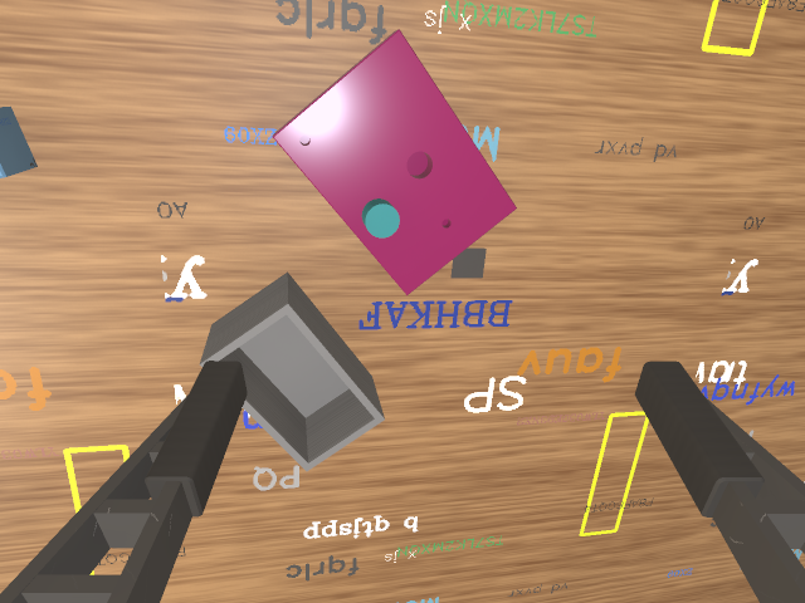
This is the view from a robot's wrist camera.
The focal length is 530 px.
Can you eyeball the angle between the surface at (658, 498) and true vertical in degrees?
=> around 90°
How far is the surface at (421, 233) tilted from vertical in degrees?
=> around 90°
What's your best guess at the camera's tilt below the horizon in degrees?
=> around 65°
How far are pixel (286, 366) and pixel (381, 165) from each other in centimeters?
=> around 12 cm
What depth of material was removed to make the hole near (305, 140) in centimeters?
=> around 1 cm
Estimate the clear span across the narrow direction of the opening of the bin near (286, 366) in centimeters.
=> around 4 cm
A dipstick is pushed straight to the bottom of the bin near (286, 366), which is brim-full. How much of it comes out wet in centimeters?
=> around 4 cm
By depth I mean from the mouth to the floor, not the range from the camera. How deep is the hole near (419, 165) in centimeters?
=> around 1 cm
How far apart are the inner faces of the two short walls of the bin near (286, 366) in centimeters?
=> around 7 cm
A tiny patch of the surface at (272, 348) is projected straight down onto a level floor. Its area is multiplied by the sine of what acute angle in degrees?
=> around 90°
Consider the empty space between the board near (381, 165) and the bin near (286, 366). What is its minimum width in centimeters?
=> around 4 cm
